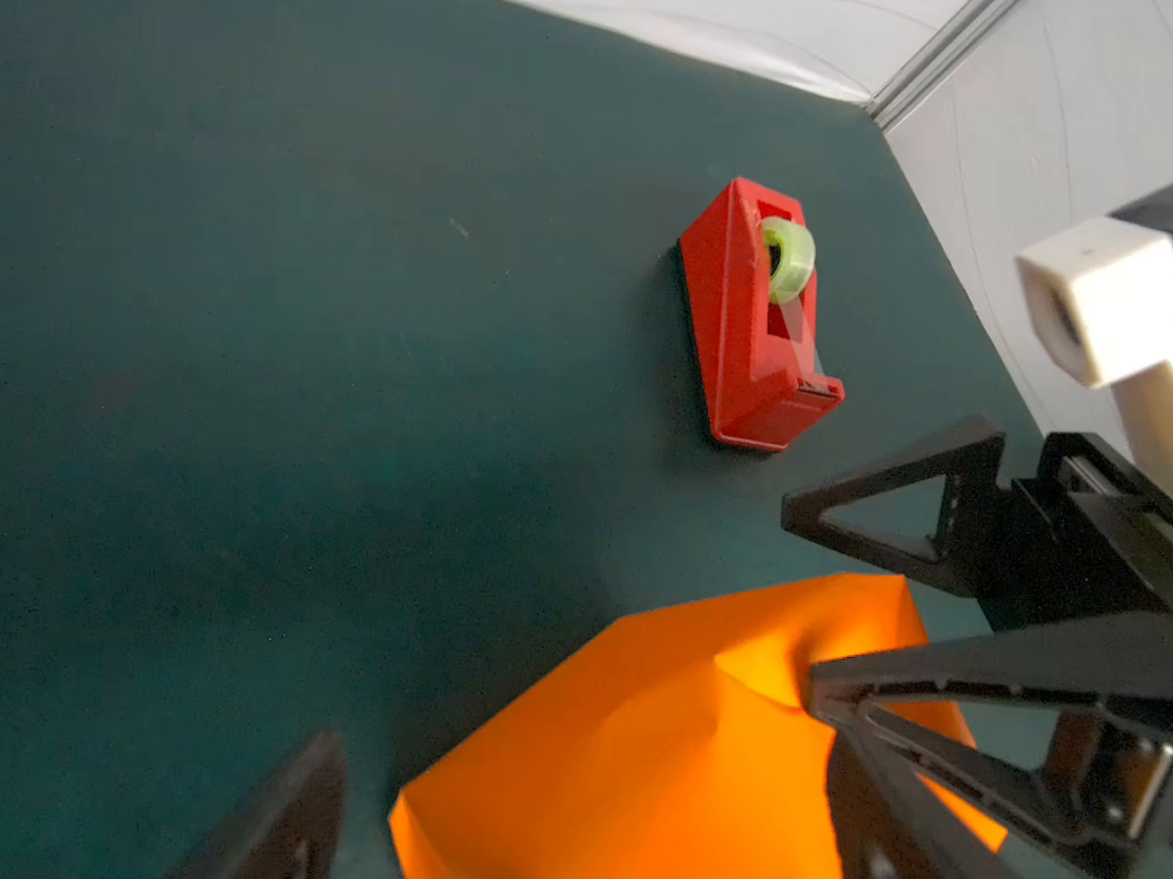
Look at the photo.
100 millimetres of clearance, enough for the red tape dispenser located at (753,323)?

Yes.

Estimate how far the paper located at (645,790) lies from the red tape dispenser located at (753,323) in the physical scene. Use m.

Close to 0.272 metres.

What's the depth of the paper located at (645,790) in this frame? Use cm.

The camera is 14.0 centimetres from the paper located at (645,790).

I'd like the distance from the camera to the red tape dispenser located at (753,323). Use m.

About 0.358 metres.

